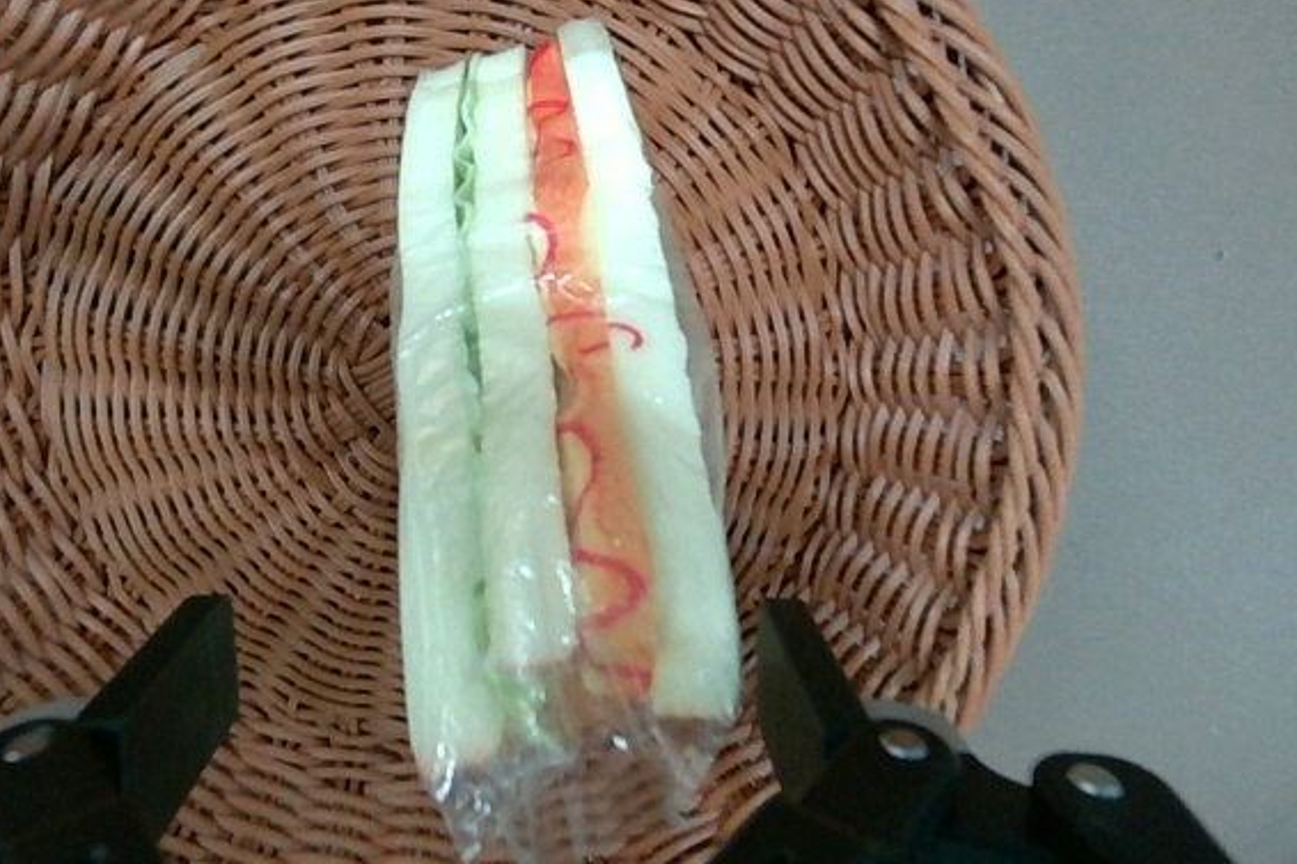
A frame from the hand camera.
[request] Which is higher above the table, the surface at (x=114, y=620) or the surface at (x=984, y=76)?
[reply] the surface at (x=984, y=76)
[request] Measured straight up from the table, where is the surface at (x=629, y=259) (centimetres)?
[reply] around 8.7 cm
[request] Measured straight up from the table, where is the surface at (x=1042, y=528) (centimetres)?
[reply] around 6.0 cm
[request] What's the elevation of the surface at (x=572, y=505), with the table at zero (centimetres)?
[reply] around 11.7 cm
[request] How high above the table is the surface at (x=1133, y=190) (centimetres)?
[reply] around 0.0 cm
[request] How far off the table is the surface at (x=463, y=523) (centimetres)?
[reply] around 11.5 cm
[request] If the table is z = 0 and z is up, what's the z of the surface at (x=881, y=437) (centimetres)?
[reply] around 2.7 cm
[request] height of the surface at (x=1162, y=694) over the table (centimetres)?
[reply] around 0.0 cm
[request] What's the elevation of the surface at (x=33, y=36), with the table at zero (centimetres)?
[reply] around 3.4 cm
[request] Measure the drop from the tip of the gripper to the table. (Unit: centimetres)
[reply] around 9.1 cm
